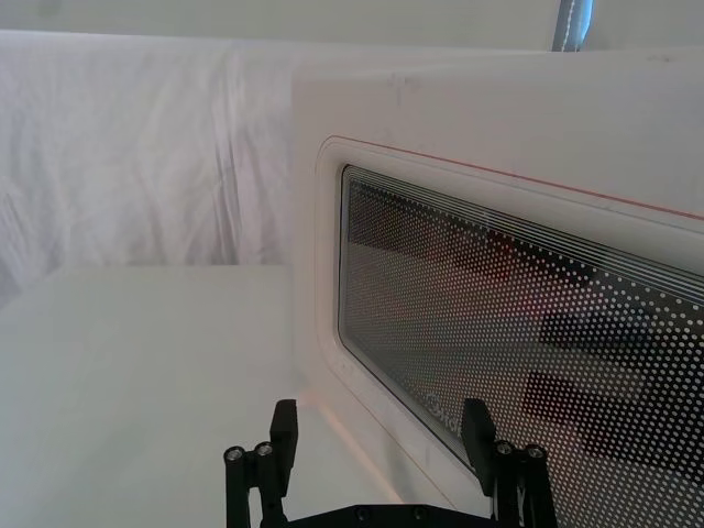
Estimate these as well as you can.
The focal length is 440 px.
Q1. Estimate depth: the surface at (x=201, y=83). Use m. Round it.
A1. Looks like 0.60m.

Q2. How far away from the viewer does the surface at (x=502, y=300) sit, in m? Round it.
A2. Depth: 0.19m.

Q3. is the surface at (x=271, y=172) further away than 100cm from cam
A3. no

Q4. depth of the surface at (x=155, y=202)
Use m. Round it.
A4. Its depth is about 0.65m.

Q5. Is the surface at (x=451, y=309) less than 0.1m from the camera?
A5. no

